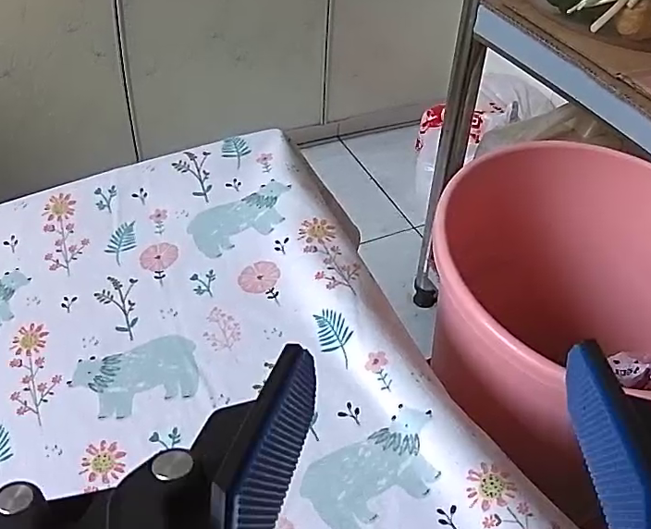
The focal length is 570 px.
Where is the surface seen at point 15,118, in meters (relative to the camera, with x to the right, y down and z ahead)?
(-0.566, -0.236, 0.886)

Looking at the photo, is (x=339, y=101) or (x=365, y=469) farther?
(x=339, y=101)

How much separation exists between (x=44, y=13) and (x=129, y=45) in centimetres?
16.9

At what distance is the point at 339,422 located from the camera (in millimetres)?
243

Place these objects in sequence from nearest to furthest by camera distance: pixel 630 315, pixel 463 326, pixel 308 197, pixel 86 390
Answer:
pixel 86 390 → pixel 463 326 → pixel 308 197 → pixel 630 315

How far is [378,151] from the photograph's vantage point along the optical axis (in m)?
1.222

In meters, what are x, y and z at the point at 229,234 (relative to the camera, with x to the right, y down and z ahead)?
(-0.055, -0.016, 0.323)

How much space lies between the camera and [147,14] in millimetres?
872

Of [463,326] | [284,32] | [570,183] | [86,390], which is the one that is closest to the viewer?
[86,390]

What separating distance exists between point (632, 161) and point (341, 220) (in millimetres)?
218

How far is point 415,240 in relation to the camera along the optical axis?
103.1cm

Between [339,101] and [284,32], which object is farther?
[339,101]

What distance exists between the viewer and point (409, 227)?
1.054 meters

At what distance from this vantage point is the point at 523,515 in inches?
7.77

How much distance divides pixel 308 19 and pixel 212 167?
2.464 feet

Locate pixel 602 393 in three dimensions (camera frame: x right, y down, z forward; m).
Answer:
(0.048, 0.024, 0.092)

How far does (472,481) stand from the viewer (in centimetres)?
21.1

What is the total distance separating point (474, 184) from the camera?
35.8 cm

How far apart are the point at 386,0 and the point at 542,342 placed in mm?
803

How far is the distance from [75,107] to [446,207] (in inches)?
32.91

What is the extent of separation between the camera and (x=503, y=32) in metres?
0.539

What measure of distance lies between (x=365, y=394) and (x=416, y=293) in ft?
2.230

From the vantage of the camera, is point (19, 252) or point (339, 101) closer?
point (19, 252)
